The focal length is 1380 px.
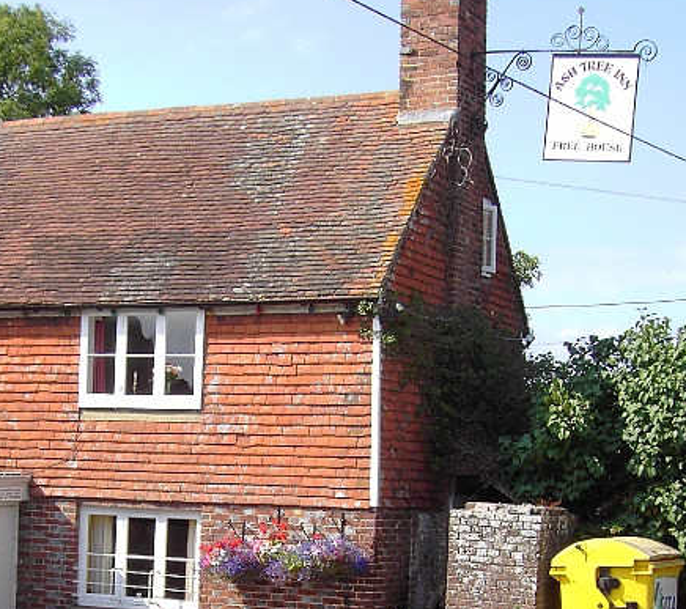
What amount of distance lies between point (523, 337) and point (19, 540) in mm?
7755

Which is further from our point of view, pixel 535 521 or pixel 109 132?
pixel 109 132

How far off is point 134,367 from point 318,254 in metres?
2.79

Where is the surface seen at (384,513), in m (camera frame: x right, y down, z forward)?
(0.48, 2.41, 15.92)

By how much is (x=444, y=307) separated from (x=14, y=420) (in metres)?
5.79

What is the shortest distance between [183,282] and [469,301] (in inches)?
167

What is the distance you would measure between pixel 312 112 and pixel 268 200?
7.24 feet

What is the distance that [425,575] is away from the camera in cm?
1669

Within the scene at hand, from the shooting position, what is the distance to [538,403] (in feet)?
55.4

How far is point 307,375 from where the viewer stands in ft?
53.5

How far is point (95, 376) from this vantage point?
692 inches

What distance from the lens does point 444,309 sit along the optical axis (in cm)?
1796

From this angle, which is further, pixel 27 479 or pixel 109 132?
pixel 109 132

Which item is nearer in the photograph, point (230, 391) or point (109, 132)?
point (230, 391)

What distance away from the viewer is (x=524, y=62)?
18818 millimetres

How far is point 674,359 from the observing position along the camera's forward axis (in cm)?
1659

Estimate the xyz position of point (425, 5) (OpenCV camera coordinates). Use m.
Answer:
(1.11, -4.03, 18.76)

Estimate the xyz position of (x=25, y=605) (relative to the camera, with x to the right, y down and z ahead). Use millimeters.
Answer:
(-4047, 3837, 17459)

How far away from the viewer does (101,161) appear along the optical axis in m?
20.3

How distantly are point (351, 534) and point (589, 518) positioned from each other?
3.25 metres

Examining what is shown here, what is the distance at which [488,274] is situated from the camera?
19.9 meters
